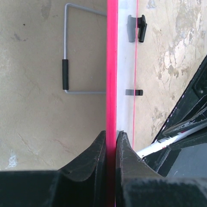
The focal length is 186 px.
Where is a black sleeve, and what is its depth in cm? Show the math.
Pixel: (65, 73)
Endpoints: (65, 59), (65, 89)
Span in the image = 89 - 59 = 30 px
True span ≈ 5.3 cm
Depth = focal length × true span / span in the image = 186 × 5.3 / 30 = 32.9 cm
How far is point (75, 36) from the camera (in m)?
0.329
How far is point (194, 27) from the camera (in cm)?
54.2
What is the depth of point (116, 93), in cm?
10.9
